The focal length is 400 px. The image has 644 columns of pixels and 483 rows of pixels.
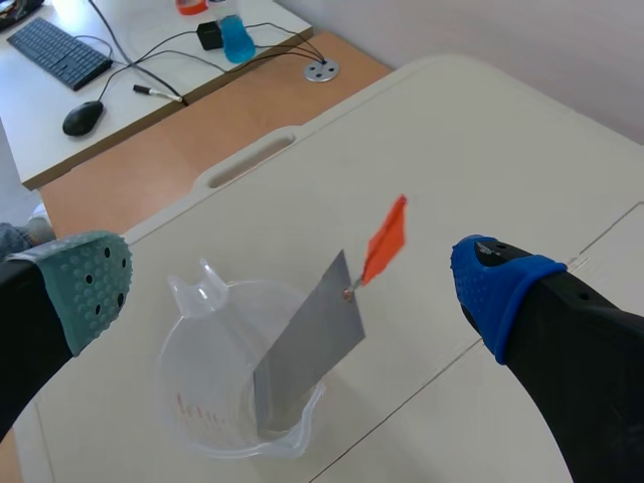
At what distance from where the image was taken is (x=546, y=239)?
1.028 feet

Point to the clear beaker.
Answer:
(226, 367)

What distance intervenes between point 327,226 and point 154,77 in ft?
2.43

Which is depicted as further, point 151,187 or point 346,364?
point 151,187

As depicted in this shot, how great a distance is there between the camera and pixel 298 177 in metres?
0.38

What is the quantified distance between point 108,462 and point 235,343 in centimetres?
11.8

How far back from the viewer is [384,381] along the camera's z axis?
0.900ft

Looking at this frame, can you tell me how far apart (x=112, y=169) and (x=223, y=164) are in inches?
18.07

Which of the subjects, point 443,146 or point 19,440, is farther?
point 443,146

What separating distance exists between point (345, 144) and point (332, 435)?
0.866 feet

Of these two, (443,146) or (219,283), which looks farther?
(443,146)

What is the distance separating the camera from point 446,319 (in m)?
0.29

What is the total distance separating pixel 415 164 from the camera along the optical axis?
14.64 inches

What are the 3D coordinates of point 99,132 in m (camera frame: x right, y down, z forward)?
(-0.472, -0.221, 0.804)

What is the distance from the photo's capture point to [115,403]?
29.1 cm

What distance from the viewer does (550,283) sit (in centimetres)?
8.1

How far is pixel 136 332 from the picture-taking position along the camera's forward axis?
319 mm

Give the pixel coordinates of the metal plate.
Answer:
(307, 352)

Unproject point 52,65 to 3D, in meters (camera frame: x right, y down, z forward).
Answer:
(-0.671, -0.424, 0.948)
